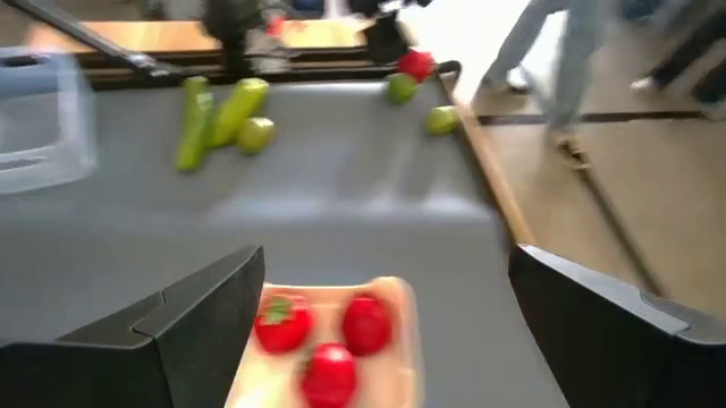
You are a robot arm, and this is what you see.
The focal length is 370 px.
The gripper's remaining advance to be level with the red tomato at x=284, y=321 is 21.3 centimeters.
Going by the hand-eye camera, the hand must shift toward the red tomato at x=284, y=321 down.
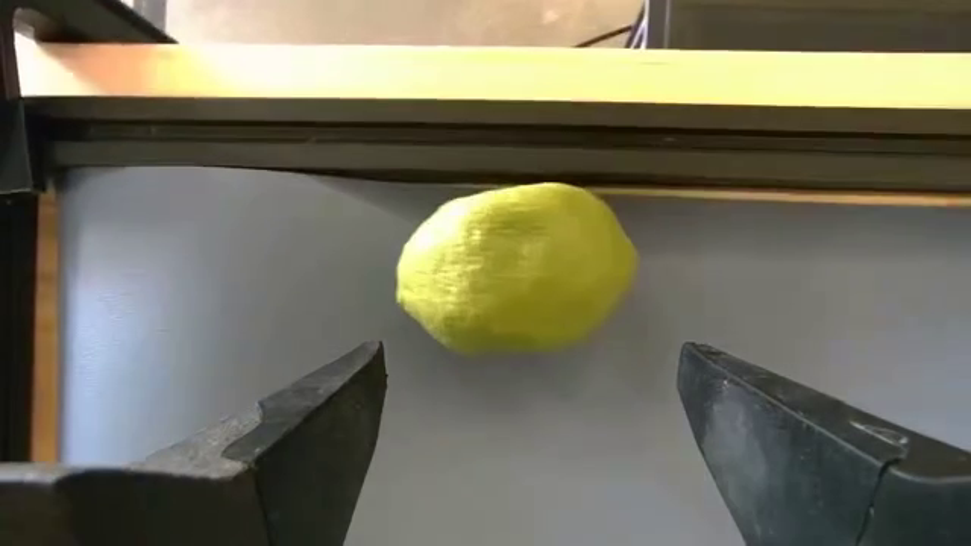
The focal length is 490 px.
The gripper's remaining advance to be level with the light-green lime is 0.9 centimeters.
Going by the hand-eye camera, the hand must shift toward the light-green lime up.
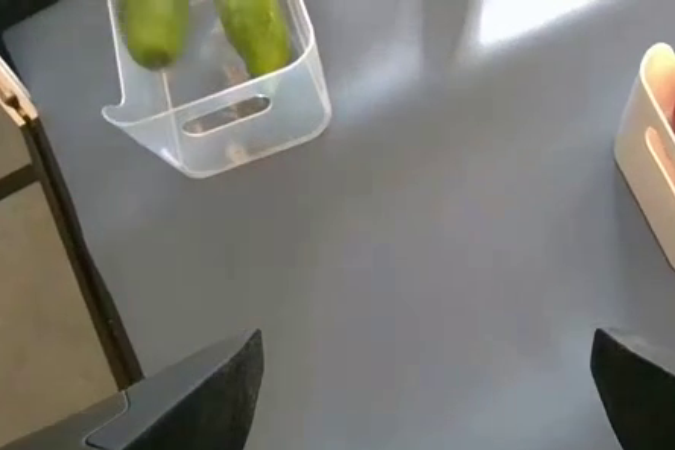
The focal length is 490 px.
The gripper's remaining advance to be level with the green cucumber at x=259, y=50 is 30.4 centimeters.
Going by the hand-eye camera, the hand must shift toward the green cucumber at x=259, y=50 up.
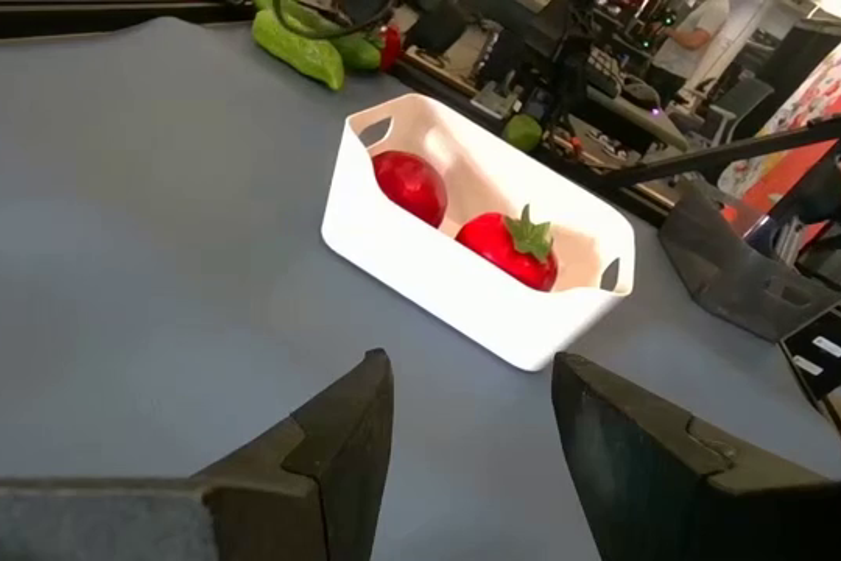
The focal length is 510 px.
The gripper's remaining advance to be level with the red tomato at x=510, y=240 is 22.1 centimeters.
